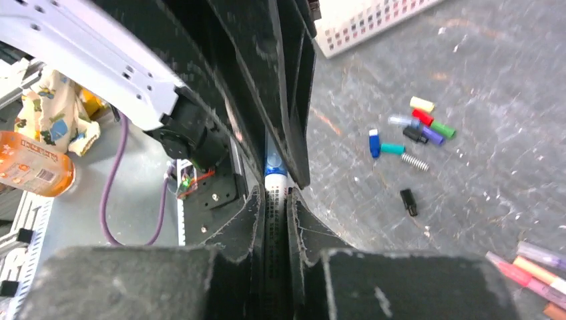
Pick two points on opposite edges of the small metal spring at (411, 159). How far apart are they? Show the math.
Real size ≈ 3.6 cm
Endpoints: (401, 155), (428, 168)
Size in pixels = √((428 - 401)² + (168 - 155)²) = 30 px
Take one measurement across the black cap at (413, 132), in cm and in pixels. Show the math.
Real size ≈ 3.3 cm
Endpoints: (405, 127), (426, 141)
Size in pixels = √((426 - 405)² + (141 - 127)²) = 25 px
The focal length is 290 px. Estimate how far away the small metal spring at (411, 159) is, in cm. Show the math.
Depth = focal length × real size / size in pixels = 290 × 3.6 / 30 = 34.8 cm
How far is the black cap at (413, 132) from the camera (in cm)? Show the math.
Depth = focal length × real size / size in pixels = 290 × 3.3 / 25 = 38.3 cm
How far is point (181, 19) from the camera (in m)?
0.096
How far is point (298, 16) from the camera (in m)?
0.132
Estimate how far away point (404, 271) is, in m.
0.033
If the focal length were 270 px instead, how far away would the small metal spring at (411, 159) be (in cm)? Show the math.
Depth = focal length × real size / size in pixels = 270 × 3.6 / 30 = 32.4 cm
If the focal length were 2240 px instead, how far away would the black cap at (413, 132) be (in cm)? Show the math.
Depth = focal length × real size / size in pixels = 2240 × 3.3 / 25 = 295.7 cm
